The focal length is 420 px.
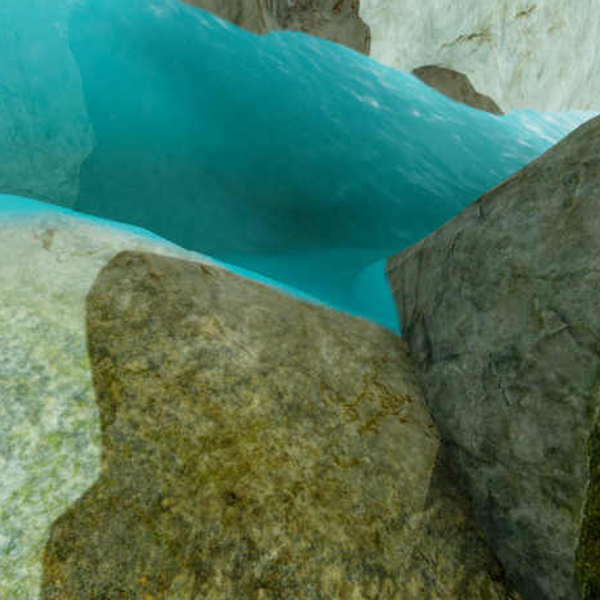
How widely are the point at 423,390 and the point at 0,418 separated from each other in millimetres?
5828

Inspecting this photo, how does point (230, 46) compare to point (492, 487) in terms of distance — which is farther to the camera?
point (230, 46)

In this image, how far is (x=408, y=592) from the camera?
5026 mm

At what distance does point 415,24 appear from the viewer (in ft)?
58.9

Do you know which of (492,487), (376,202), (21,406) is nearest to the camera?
(21,406)

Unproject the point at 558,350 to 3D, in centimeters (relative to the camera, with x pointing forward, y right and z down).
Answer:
(546, 311, 60)

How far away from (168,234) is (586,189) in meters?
12.4

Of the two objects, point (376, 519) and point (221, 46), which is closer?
point (376, 519)

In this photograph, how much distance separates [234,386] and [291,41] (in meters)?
15.0

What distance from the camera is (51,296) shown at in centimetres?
527

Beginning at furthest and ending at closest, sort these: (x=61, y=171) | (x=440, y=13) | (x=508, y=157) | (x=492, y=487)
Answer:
(x=508, y=157), (x=440, y=13), (x=61, y=171), (x=492, y=487)

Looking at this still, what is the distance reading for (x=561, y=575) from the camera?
5.23 metres

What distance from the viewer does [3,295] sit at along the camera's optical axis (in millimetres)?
5004

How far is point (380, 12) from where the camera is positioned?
56.0 feet

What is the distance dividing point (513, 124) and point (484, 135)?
200 centimetres

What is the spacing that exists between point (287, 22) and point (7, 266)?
1494 cm

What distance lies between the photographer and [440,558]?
5434mm

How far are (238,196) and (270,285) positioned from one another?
32.2ft

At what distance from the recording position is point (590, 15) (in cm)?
2168

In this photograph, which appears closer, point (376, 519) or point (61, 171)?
point (376, 519)

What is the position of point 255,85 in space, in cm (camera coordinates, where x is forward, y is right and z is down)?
(1514, -172, -795)

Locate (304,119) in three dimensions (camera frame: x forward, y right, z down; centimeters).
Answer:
(1635, 11, -713)

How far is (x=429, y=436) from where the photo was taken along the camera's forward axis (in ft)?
21.3
